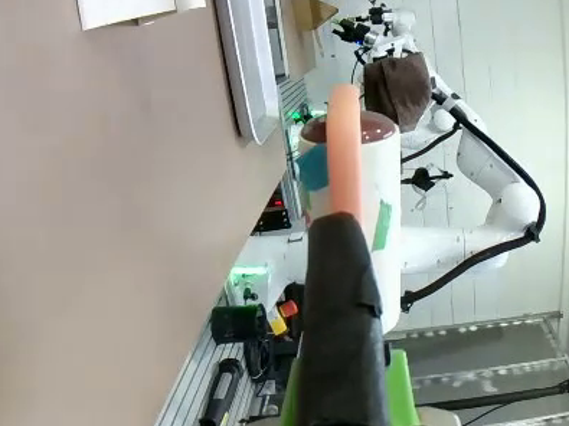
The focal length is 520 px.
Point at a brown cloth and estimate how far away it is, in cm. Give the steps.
Location: (398, 82)
Endpoints: (392, 58), (403, 132)
Span in the image = √((403 - 392)² + (132 - 58)²) = 75 px
True span ≈ 14.9 cm
Depth = focal length × true span / span in the image = 520 × 14.9 / 75 = 103.3 cm
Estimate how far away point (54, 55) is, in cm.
32.8
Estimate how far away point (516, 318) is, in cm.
470.2
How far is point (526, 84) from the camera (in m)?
3.87
